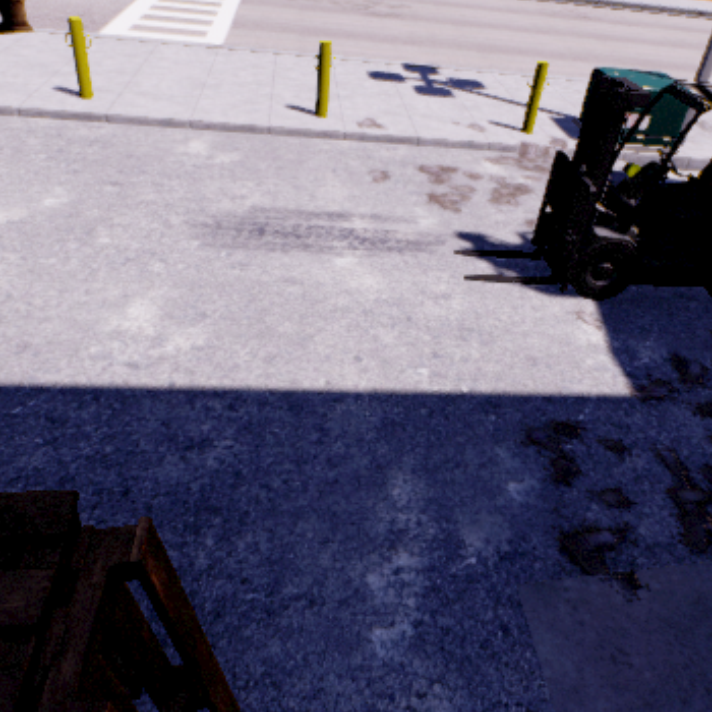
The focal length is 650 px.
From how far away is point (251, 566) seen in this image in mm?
4228

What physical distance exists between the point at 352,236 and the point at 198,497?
4.43 metres

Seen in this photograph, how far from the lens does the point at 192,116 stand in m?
10.8

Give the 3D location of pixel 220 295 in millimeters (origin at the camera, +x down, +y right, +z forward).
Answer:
(-614, -1389, 6791)

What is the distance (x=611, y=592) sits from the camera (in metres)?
4.17

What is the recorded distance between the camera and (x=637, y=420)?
18.9 feet

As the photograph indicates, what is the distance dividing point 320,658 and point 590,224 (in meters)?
5.84

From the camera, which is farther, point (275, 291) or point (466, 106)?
point (466, 106)

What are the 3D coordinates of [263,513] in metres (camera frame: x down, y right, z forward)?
(1.11, -0.64, 4.58)

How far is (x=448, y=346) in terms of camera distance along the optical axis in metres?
6.41

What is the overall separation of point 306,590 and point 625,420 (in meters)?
3.30

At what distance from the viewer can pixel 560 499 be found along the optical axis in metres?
4.91

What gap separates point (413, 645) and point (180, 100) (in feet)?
33.7

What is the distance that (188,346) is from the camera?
19.9ft

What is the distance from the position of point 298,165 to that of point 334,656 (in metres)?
7.68

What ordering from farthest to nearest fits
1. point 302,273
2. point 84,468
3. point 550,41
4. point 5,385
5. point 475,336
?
point 550,41
point 302,273
point 475,336
point 5,385
point 84,468

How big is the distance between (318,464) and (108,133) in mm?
7626

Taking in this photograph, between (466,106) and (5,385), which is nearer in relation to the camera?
(5,385)

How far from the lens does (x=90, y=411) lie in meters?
5.26

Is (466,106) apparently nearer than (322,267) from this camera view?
No

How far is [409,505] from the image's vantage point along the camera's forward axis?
474 cm

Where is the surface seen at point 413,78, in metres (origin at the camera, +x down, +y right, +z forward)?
(-6.05, 1.28, 14.24)

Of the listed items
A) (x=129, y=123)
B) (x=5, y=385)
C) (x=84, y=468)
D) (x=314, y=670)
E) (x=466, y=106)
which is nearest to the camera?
(x=314, y=670)
